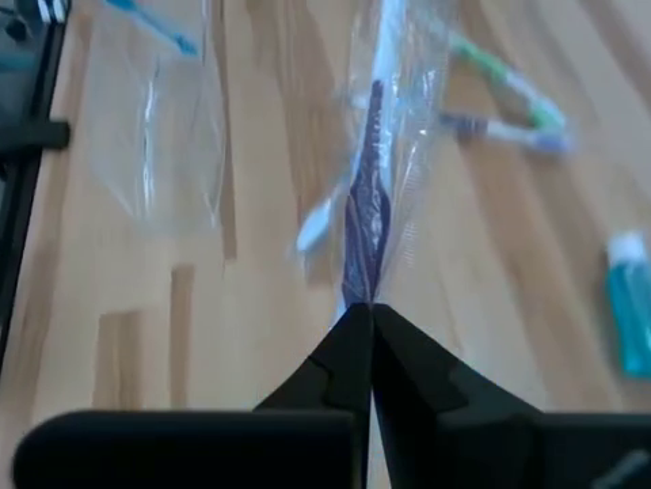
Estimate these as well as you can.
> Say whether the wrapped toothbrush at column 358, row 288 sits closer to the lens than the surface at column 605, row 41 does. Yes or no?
yes
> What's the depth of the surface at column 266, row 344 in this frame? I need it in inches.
Roughly 10.6 inches.
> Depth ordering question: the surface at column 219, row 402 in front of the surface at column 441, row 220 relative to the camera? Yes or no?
yes
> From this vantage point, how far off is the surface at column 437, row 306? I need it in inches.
The surface at column 437, row 306 sits about 11.2 inches away.
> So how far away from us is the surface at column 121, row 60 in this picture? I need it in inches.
It's about 15.2 inches away.
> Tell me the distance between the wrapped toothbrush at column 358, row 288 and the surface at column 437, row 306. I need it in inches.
roughly 7.5 inches
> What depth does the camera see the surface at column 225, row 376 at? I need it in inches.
About 10.2 inches from the camera.
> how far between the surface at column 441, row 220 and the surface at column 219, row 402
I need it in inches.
~7.5 inches
